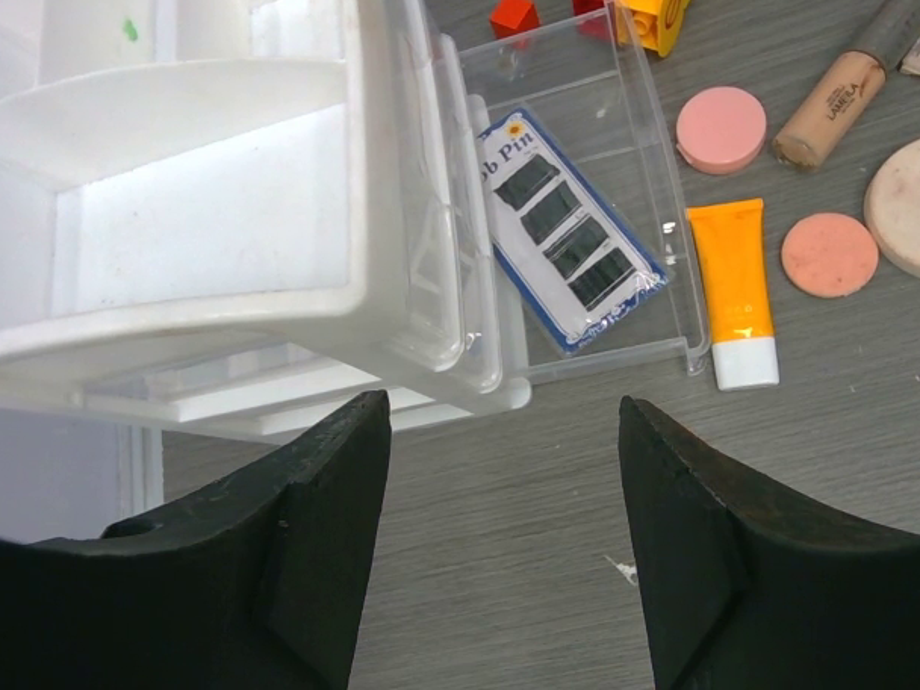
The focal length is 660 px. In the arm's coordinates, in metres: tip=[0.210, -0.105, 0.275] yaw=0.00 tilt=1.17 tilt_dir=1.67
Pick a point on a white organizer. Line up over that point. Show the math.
White organizer: pixel (174, 191)
Where the gripper would land: (611, 482)
Error right in the image: about -0.154 m
Error up in the image: about 0.106 m
Image right, in the arm's axes = (cos(yaw), sin(yaw)) = (cos(0.00), sin(0.00)) = (1.000, 0.000)
Image up, in the arm's axes = (-sin(yaw), cos(yaw)) = (0.000, 1.000)
Move = error right * image right + error up * image up = -0.154 * (1.000, 0.000) + 0.106 * (0.000, 1.000) = (-0.154, 0.106) m
Target = tip + move = (0.210, -0.105) + (-0.154, 0.106) = (0.056, 0.001) m
Length of the move = sqrt((-0.154)^2 + 0.106^2) = 0.187 m
Lined up before the move (within 0.02 m)? 0.187 >= 0.02, so no
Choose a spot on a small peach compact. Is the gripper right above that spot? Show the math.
Small peach compact: pixel (829, 253)
Where the gripper would land: (611, 482)
Error right in the image: about 0.136 m
Error up in the image: about 0.130 m
Image right, in the arm's axes = (cos(yaw), sin(yaw)) = (cos(0.00), sin(0.00)) = (1.000, 0.000)
Image up, in the arm's axes = (-sin(yaw), cos(yaw)) = (0.000, 1.000)
Move = error right * image right + error up * image up = 0.136 * (1.000, 0.000) + 0.130 * (0.000, 1.000) = (0.136, 0.130) m
Target = tip + move = (0.210, -0.105) + (0.136, 0.130) = (0.346, 0.025) m
Length of the move = sqrt(0.136^2 + 0.130^2) = 0.188 m
Lined up (within 0.02 m)? 0.188 >= 0.02, so no
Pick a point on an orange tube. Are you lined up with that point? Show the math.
Orange tube: pixel (734, 289)
Where the gripper would land: (611, 482)
Error right in the image: about 0.079 m
Error up in the image: about 0.109 m
Image right, in the arm's axes = (cos(yaw), sin(yaw)) = (cos(0.00), sin(0.00)) = (1.000, 0.000)
Image up, in the arm's axes = (-sin(yaw), cos(yaw)) = (0.000, 1.000)
Move = error right * image right + error up * image up = 0.079 * (1.000, 0.000) + 0.109 * (0.000, 1.000) = (0.079, 0.109) m
Target = tip + move = (0.210, -0.105) + (0.079, 0.109) = (0.289, 0.004) m
Length of the move = sqrt(0.079^2 + 0.109^2) = 0.135 m
Lined up (within 0.02 m)? 0.135 >= 0.02, so no
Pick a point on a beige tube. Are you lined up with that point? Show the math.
Beige tube: pixel (832, 100)
Where the gripper would land: (611, 482)
Error right in the image: about 0.144 m
Error up in the image: about 0.216 m
Image right, in the arm's axes = (cos(yaw), sin(yaw)) = (cos(0.00), sin(0.00)) = (1.000, 0.000)
Image up, in the arm's axes = (-sin(yaw), cos(yaw)) = (0.000, 1.000)
Move = error right * image right + error up * image up = 0.144 * (1.000, 0.000) + 0.216 * (0.000, 1.000) = (0.144, 0.216) m
Target = tip + move = (0.210, -0.105) + (0.144, 0.216) = (0.354, 0.111) m
Length of the move = sqrt(0.144^2 + 0.216^2) = 0.260 m
Lined up (within 0.02 m)? 0.260 >= 0.02, so no
